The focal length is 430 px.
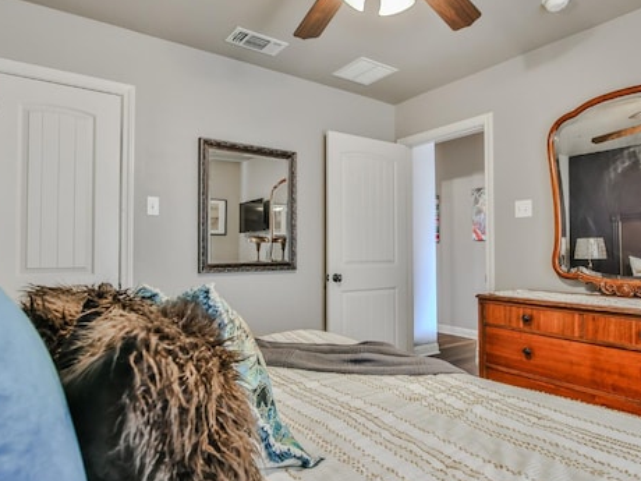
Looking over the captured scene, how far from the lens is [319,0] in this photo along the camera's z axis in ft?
6.21

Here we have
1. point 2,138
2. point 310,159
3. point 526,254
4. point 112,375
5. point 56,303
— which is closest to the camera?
point 112,375

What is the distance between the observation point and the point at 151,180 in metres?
2.87

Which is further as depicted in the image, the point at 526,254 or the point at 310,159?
the point at 310,159

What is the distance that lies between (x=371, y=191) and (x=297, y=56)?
125cm

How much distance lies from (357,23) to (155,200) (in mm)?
1728

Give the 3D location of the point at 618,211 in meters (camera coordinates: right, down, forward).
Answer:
(1.82, -0.18, 2.53)

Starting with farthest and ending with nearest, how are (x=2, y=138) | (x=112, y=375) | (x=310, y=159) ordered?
(x=310, y=159), (x=2, y=138), (x=112, y=375)

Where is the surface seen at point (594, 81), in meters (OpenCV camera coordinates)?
(1.75, -1.01, 2.63)

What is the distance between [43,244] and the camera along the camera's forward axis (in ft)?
8.29

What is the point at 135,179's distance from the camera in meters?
2.81

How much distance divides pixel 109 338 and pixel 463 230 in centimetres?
527

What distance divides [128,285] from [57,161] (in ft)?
2.75

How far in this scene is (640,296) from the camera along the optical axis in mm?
2353

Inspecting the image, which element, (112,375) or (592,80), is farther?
(592,80)

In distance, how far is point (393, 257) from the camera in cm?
382

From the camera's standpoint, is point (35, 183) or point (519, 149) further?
point (519, 149)

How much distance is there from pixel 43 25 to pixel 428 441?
2.97 metres

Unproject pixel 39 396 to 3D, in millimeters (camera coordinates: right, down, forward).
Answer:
(-248, 138, 391)

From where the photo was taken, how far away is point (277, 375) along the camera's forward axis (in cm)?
160

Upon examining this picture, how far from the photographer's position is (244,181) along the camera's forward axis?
3241 millimetres

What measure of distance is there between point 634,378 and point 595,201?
1.16 m

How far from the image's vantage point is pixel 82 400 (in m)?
0.46
